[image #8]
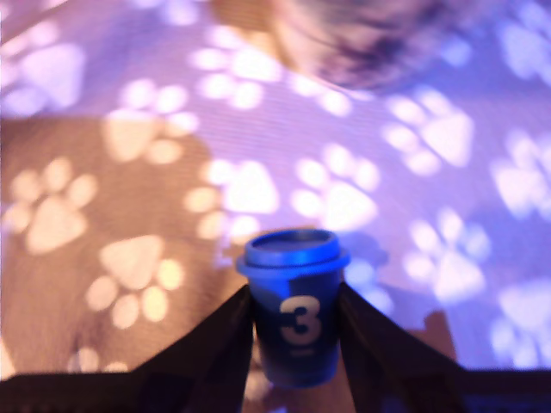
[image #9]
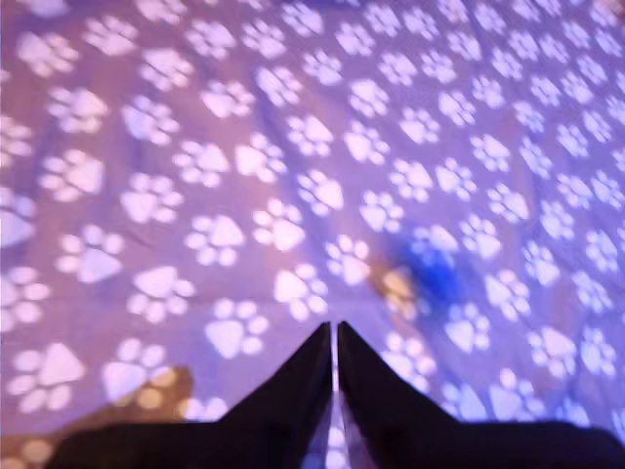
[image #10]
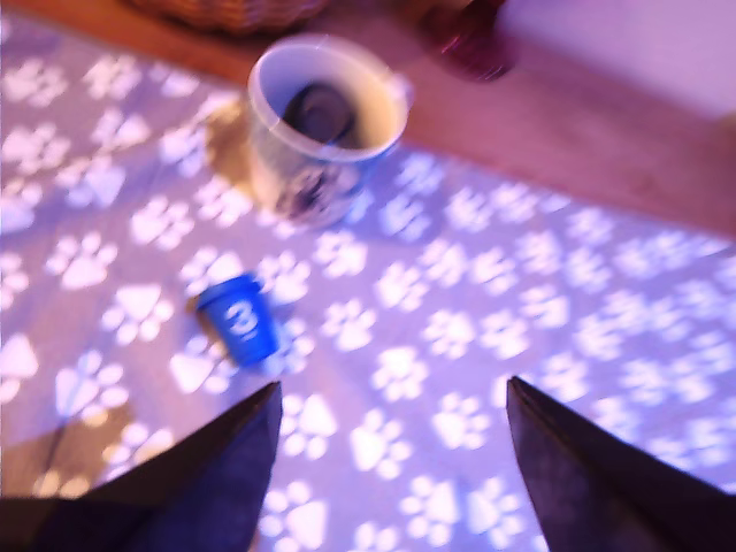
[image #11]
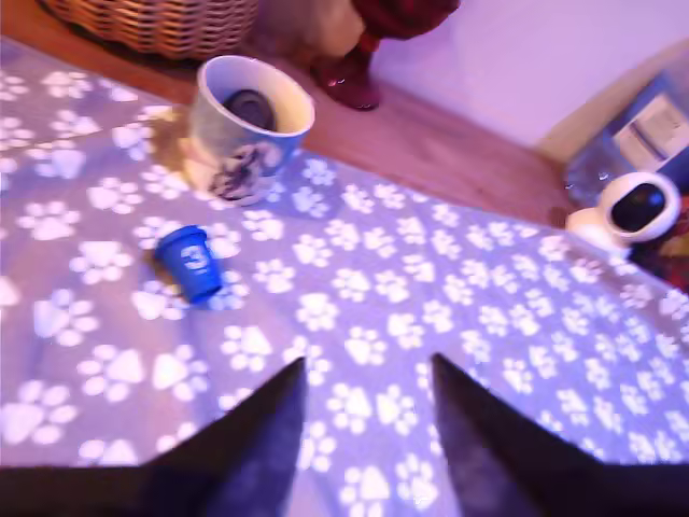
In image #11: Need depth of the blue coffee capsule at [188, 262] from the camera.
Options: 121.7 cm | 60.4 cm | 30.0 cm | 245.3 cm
30.0 cm
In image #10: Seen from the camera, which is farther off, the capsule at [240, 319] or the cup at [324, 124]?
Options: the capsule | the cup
the cup
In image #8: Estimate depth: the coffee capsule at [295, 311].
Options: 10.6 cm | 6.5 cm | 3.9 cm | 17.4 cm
10.6 cm
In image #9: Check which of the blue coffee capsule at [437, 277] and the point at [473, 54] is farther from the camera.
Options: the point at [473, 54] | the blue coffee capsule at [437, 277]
the point at [473, 54]
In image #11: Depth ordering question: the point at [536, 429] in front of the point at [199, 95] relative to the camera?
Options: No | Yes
Yes
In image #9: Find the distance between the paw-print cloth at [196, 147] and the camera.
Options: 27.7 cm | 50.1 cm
27.7 cm
